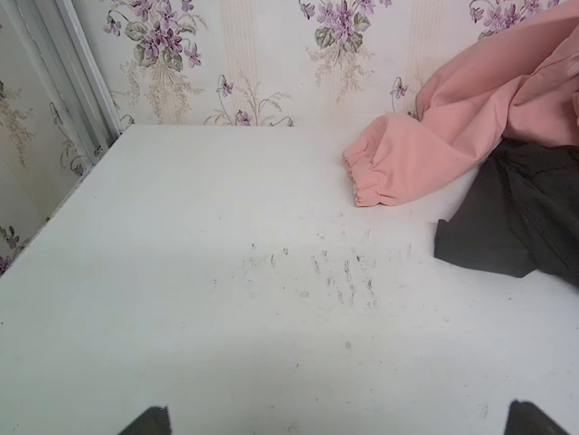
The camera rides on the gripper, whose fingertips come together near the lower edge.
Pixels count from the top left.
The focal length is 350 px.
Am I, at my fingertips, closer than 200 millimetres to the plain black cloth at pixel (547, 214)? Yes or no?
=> No
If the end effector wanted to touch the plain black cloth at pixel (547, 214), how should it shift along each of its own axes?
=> 180 millimetres right, 36 millimetres down, 204 millimetres forward
